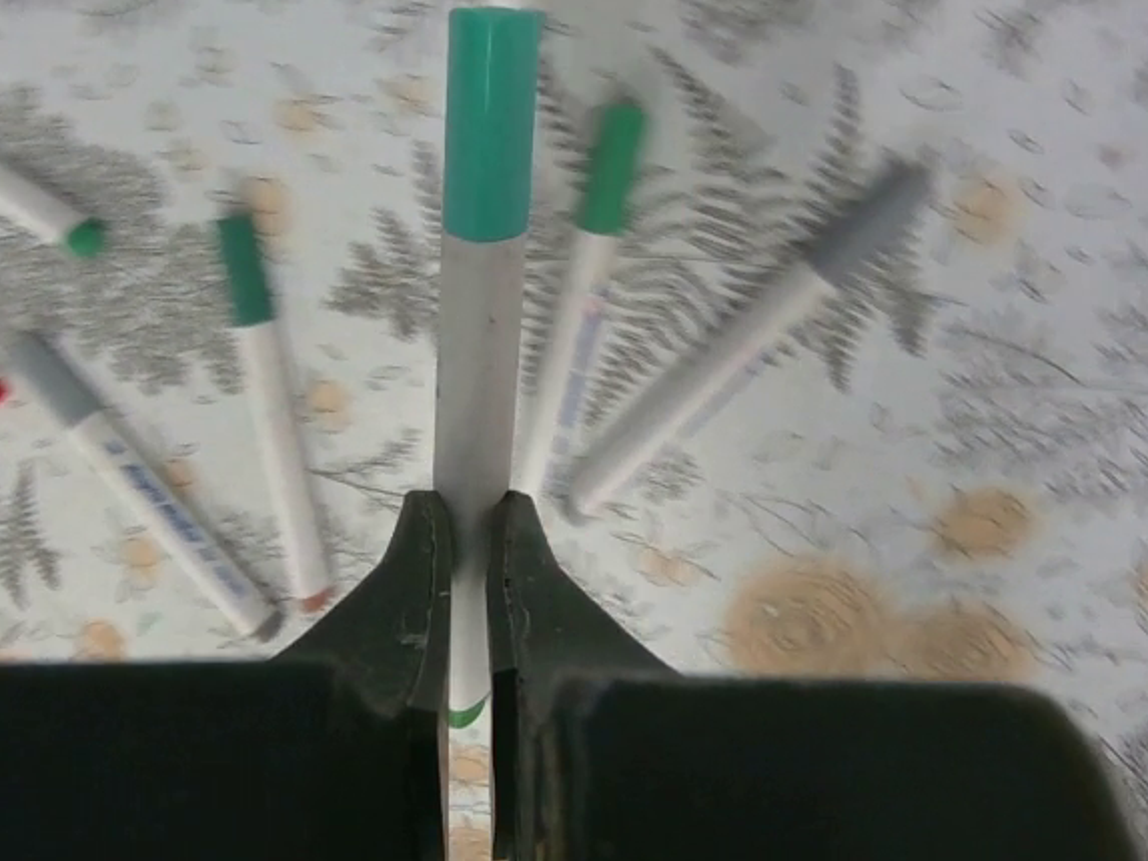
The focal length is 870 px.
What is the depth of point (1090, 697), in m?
0.232
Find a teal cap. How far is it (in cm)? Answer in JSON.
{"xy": [493, 33], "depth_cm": 10.9}
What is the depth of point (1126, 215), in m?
0.195
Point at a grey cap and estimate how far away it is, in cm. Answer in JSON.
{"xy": [870, 223], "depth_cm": 20.3}
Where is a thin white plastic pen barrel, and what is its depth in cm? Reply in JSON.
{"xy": [269, 393], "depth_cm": 25.4}
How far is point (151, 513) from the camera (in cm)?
27.5
